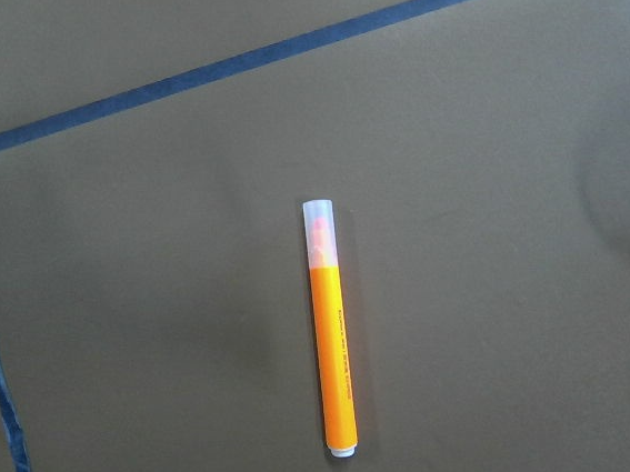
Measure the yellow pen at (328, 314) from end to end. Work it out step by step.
Physical size ≈ 13.5 cm
Edges: (317, 199), (343, 457)
Apparent size = √((343 - 317)² + (457 - 199)²) = 259 px
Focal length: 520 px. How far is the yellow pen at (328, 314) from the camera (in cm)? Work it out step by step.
Depth = focal length · physical size / apparent size = 520 · 13.5 / 259 = 27.1 cm
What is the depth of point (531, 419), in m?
0.268
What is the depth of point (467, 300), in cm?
27.4
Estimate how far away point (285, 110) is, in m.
0.287
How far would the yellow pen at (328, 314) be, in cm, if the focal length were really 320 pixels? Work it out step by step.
Depth = focal length · physical size / apparent size = 320 · 13.5 / 259 = 16.7 cm
